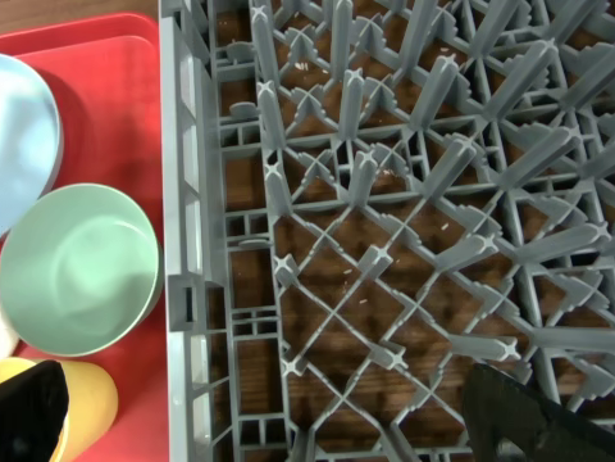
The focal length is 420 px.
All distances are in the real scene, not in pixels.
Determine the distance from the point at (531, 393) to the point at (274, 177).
17.9cm
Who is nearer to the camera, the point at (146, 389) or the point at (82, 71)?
The point at (146, 389)
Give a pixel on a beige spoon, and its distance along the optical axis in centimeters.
I don't see any beige spoon in this image.
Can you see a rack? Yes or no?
Yes
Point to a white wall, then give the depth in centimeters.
I'd need a view that shows the white wall, and this one doesn't.
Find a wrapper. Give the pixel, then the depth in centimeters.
I don't see the wrapper anywhere in the frame.
